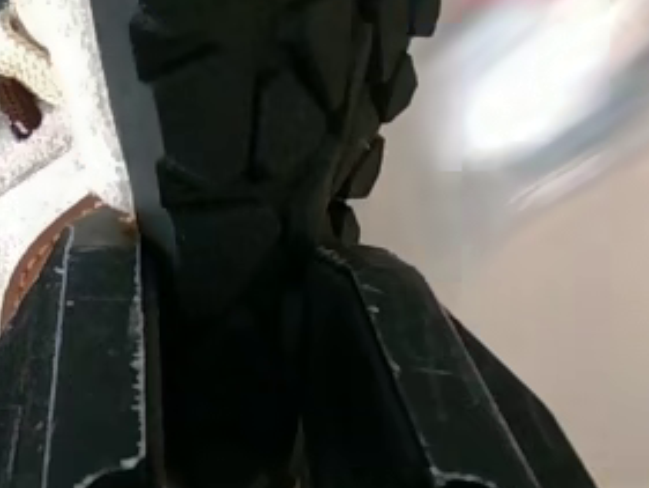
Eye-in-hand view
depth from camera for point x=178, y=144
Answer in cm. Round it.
It's roughly 8 cm from the lens.

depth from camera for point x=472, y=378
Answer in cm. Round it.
It's roughly 7 cm from the lens.

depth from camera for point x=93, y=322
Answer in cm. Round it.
It's roughly 7 cm from the lens.

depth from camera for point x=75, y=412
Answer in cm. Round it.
It's roughly 6 cm from the lens.

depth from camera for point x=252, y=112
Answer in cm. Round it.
It's roughly 8 cm from the lens.

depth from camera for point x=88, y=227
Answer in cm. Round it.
It's roughly 8 cm from the lens.

